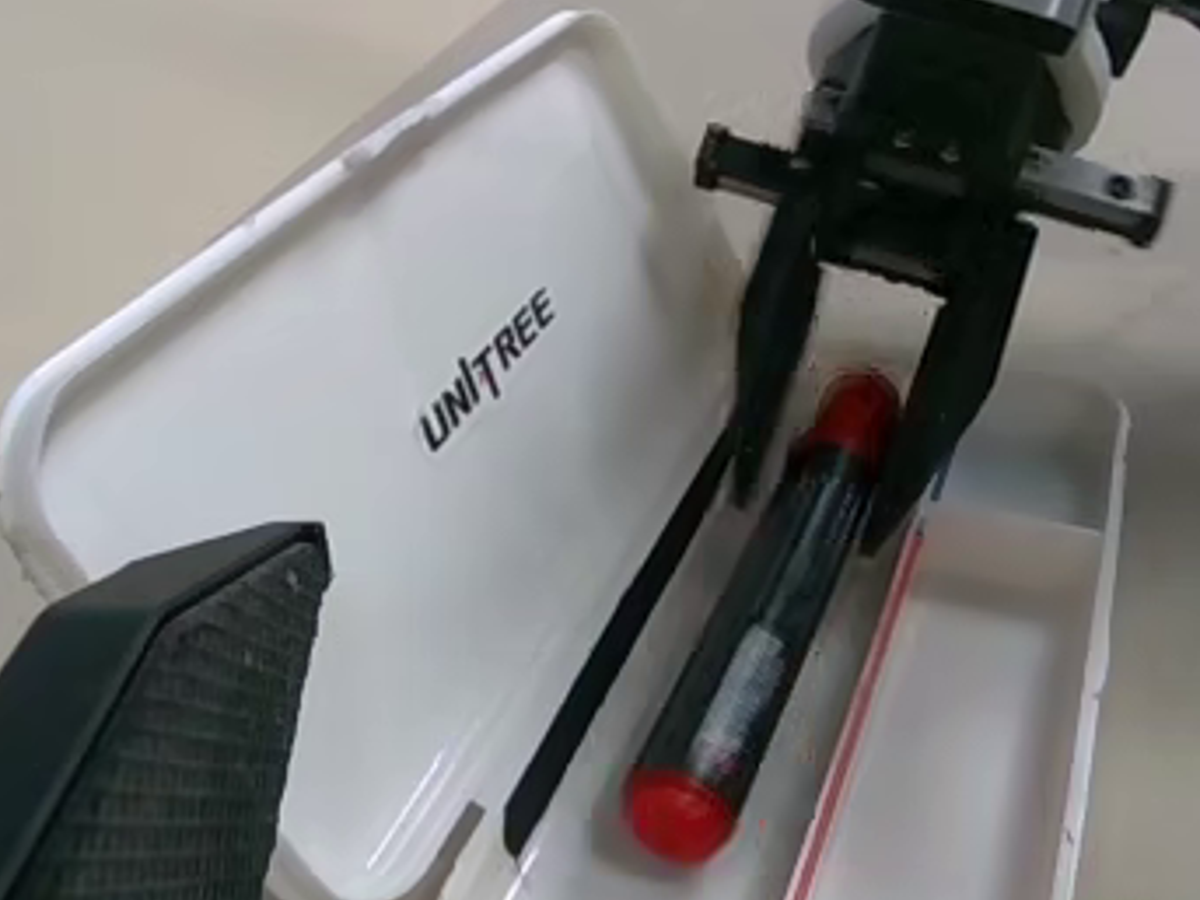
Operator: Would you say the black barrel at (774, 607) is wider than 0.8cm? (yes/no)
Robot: Yes.
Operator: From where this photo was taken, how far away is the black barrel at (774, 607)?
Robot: 24.9cm.
